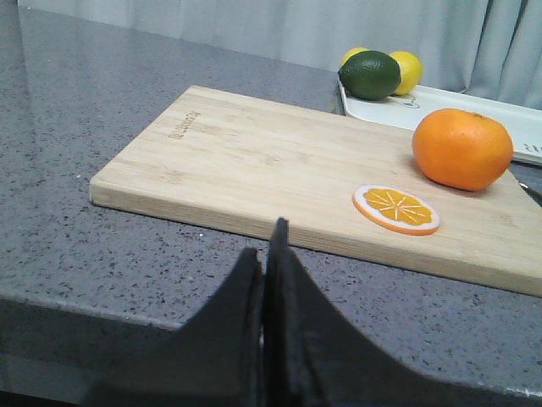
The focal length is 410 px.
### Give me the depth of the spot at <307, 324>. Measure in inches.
About 3.1 in.

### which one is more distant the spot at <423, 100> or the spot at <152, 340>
The spot at <423, 100>.

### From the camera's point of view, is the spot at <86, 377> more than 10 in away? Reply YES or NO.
NO.

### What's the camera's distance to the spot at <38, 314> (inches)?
About 7.3 in.

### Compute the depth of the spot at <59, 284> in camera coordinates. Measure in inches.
About 7.7 in.

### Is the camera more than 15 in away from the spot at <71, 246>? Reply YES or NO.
NO.

